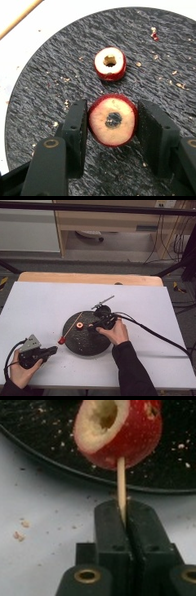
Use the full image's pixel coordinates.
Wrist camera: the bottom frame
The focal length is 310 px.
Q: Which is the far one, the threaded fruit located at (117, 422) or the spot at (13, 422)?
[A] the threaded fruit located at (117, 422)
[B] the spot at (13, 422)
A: B
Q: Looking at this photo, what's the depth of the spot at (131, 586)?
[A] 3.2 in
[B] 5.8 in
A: A
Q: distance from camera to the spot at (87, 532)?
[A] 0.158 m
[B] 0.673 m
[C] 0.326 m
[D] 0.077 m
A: A
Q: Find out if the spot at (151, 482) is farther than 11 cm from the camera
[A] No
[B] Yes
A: B
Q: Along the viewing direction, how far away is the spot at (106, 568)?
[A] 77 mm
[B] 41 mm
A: A
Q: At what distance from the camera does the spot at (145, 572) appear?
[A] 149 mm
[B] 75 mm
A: B
